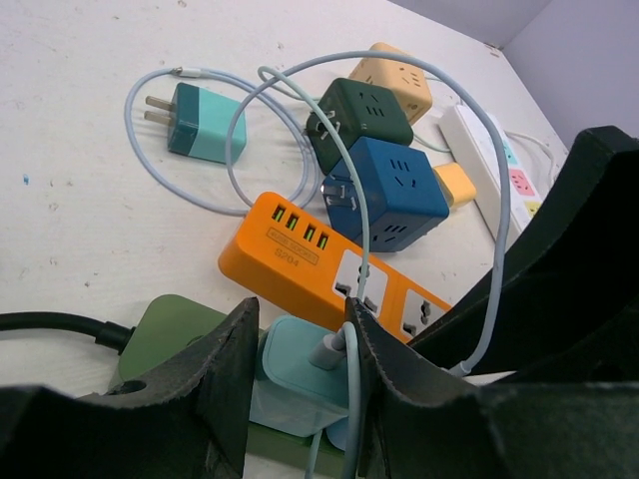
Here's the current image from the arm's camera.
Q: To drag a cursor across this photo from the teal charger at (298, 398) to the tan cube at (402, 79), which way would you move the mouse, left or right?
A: right
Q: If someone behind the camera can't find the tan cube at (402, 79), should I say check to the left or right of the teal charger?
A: right
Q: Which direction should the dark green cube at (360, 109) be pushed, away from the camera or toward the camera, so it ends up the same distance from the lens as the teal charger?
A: toward the camera
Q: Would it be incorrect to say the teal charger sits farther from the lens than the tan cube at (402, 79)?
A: yes
